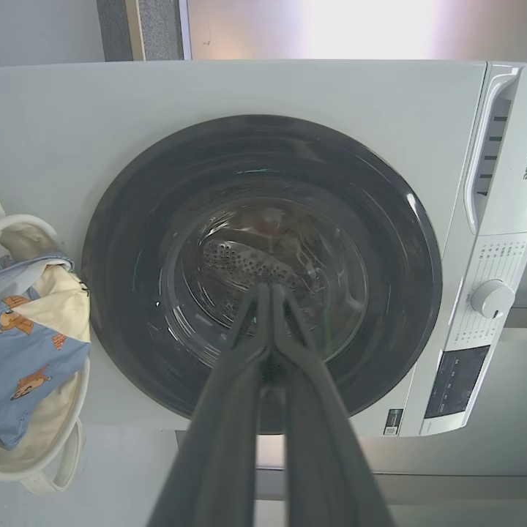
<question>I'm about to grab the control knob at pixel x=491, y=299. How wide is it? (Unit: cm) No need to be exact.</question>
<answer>About 5 cm.</answer>
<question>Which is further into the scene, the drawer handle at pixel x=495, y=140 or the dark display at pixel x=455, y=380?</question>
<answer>The dark display.</answer>
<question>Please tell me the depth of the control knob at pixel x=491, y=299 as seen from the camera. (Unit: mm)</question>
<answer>About 504 mm.</answer>
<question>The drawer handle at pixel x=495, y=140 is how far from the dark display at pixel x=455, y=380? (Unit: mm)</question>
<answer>About 390 mm.</answer>
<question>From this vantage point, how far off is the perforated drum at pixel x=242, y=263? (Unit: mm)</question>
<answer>About 551 mm.</answer>
